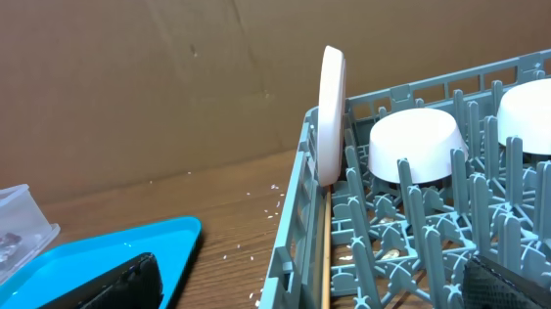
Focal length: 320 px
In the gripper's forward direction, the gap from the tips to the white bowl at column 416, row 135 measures 10 in.
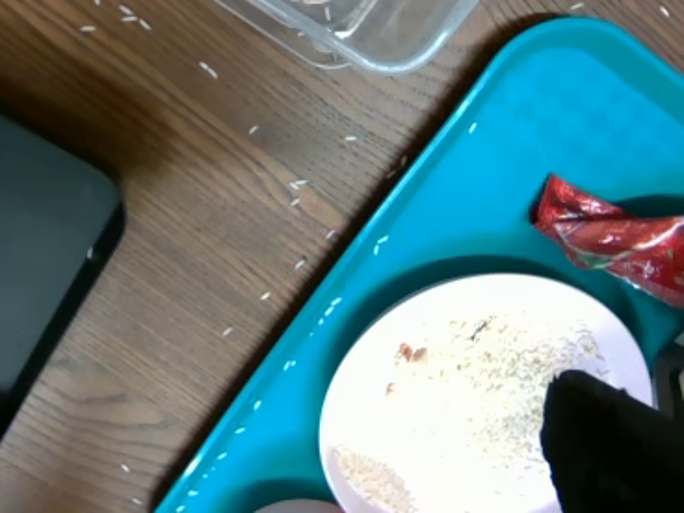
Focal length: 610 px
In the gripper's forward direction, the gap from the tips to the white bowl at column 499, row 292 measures 8 in.
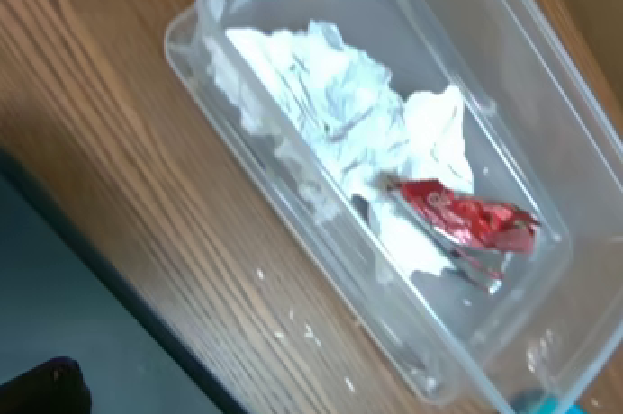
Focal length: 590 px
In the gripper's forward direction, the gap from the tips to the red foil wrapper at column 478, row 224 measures 11 in.
